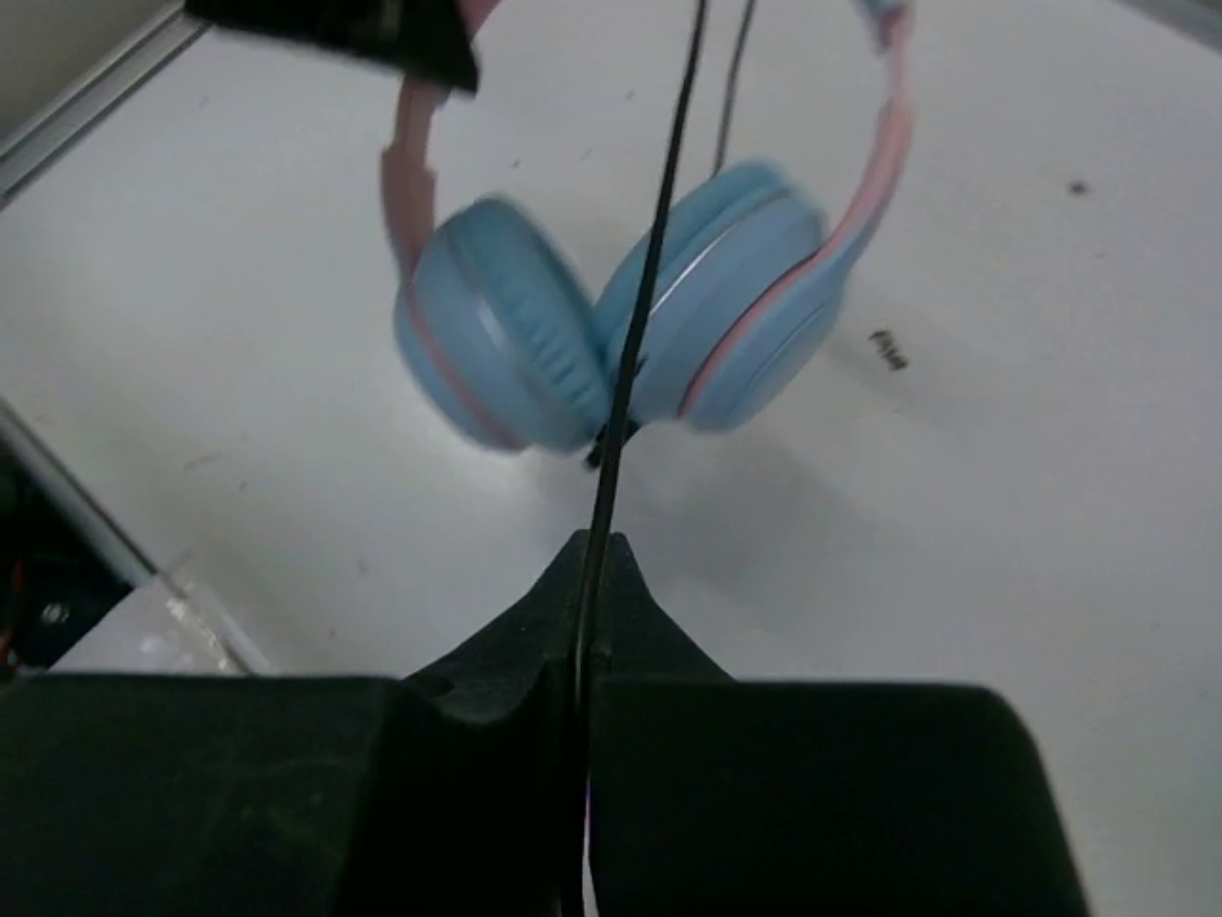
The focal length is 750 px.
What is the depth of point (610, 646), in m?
0.09
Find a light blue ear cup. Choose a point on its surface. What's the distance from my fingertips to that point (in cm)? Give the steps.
Where the fingertips would meet: pixel (598, 549), depth ≈ 14.9 cm
Light blue ear cup: pixel (503, 306), depth ≈ 21.0 cm
Ahead = object depth − fingertip depth = 21.0 − 14.9 = 6.1 cm
Right of the fingertips ≈ -2.9 cm
Down from the fingertips ≈ -6.0 cm
Distance = √(ahead² + right² + down²) = √(6.1² + (-2.9)² + (-6.0)²) = 9.0 cm
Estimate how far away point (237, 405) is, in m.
0.47
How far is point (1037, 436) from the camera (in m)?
0.43
